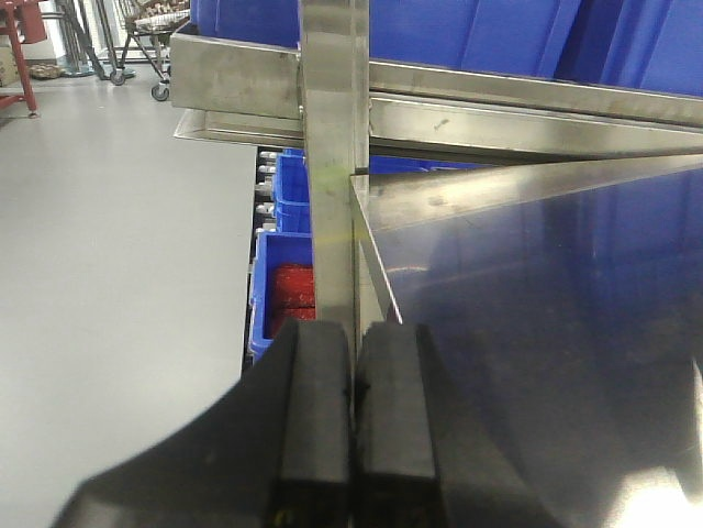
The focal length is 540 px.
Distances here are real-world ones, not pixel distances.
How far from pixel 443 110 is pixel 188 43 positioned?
26.1 centimetres

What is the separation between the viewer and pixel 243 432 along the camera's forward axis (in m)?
0.078

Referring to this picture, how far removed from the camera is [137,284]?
1.786 metres

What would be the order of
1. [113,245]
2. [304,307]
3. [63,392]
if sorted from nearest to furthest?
[304,307], [63,392], [113,245]

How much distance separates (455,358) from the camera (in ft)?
0.997

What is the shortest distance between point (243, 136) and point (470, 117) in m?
0.242

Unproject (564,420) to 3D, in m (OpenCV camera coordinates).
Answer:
(0.108, 0.086, 0.262)

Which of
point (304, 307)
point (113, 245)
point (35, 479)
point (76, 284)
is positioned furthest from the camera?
point (113, 245)

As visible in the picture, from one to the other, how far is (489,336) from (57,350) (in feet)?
4.848

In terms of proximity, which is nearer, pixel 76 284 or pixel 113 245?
pixel 76 284

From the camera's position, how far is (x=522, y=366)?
0.972ft

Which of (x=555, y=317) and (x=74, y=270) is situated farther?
(x=74, y=270)

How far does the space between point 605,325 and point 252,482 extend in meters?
0.315

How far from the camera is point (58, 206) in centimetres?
231.5

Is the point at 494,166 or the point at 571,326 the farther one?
the point at 494,166

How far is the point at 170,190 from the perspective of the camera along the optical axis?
8.067ft

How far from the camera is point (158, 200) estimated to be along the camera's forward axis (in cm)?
237.2

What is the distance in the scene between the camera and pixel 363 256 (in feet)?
1.923

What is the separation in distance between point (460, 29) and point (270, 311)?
0.541m

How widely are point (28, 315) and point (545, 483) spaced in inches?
68.17

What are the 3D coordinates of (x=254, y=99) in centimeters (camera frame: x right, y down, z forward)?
(-8.6, -14.4, 56.1)

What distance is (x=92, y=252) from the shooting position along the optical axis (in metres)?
1.970

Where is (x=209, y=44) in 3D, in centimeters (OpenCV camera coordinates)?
(-12.5, -19.1, 53.6)
